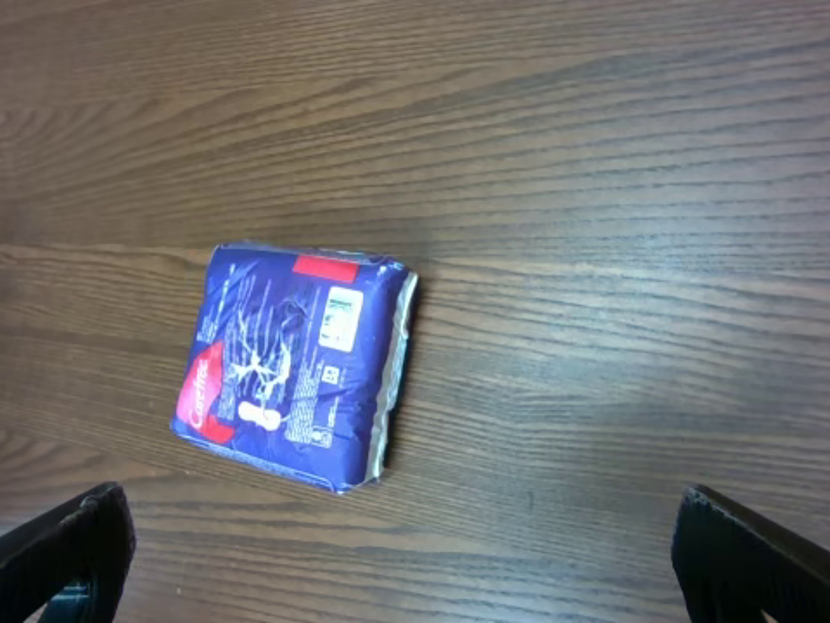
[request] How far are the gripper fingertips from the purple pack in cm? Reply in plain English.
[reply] About 21.8 centimetres.
